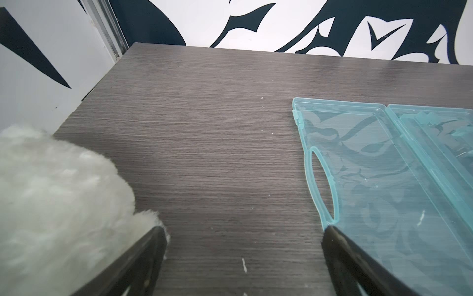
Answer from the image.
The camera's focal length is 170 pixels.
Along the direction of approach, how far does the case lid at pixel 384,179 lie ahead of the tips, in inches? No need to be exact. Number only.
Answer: 4
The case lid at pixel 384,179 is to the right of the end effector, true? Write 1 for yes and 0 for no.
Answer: 1
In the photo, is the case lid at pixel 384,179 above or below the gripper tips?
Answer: above
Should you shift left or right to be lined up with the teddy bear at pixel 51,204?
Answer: left
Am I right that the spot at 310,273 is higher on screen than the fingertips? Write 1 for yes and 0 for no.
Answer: 0
